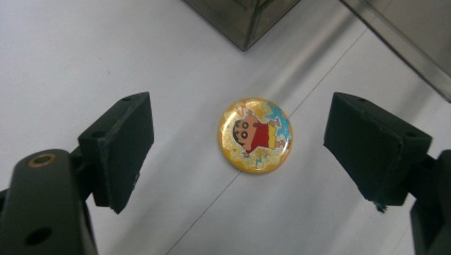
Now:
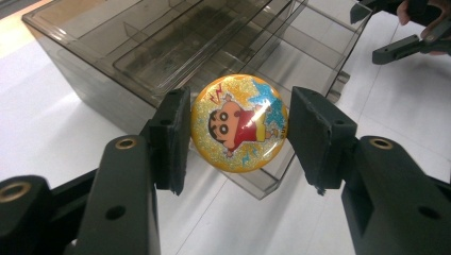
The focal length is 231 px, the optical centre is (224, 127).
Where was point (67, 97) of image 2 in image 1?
out of view
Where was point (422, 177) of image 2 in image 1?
on the gripper
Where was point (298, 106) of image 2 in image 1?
on the gripper
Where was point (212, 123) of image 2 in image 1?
moved
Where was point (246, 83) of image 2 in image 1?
moved
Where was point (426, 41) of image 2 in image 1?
out of view
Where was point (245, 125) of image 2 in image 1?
moved
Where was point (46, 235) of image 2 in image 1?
on the gripper
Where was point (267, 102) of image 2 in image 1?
moved
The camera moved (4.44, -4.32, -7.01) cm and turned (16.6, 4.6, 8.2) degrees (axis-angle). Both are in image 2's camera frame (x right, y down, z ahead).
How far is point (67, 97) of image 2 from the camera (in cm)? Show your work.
Same point in image 1: out of view, so can't triangulate
Estimated depth: about 25.4 cm
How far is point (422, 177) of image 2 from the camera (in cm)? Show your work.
Same point in image 1: it moves with the camera, so can't triangulate
Estimated depth: about 6.0 cm
